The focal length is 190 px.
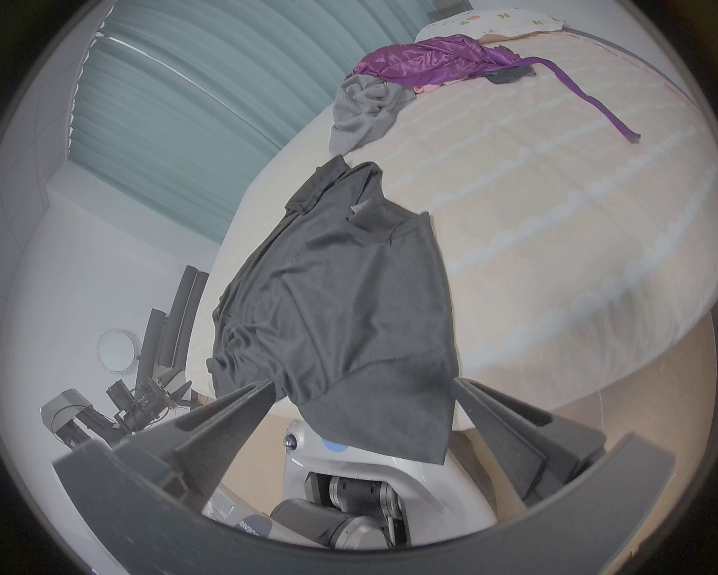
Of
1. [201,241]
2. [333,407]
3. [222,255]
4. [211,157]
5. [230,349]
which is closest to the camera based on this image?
[333,407]

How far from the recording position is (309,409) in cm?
19.1

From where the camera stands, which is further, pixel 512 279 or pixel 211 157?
pixel 211 157

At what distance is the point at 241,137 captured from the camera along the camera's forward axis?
1.209 metres

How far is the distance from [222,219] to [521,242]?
8.725ft

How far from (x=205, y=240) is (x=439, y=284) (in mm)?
2948

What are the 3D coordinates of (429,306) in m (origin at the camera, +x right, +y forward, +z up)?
(0.062, 0.162, -0.016)

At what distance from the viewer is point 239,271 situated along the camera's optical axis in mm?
508

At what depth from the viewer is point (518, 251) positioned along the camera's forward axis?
128 millimetres

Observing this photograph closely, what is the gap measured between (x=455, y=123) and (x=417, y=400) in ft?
1.180

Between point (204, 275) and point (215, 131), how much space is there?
167.9cm

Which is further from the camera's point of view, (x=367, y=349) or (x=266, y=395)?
(x=367, y=349)

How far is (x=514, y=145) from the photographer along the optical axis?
0.498ft

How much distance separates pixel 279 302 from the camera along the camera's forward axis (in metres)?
0.304

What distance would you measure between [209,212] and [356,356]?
256.8 cm

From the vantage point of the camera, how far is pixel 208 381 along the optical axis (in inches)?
17.64

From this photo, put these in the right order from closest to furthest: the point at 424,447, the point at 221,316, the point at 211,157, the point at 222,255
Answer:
the point at 424,447 → the point at 221,316 → the point at 222,255 → the point at 211,157

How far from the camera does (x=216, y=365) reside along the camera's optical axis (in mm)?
371

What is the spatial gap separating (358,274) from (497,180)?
183 millimetres

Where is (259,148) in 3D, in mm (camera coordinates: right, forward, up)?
(-850, 1333, 1201)

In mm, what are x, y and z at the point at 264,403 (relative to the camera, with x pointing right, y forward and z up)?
(-45, 80, -56)

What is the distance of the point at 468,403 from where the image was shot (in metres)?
0.071

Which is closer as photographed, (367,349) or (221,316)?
(367,349)
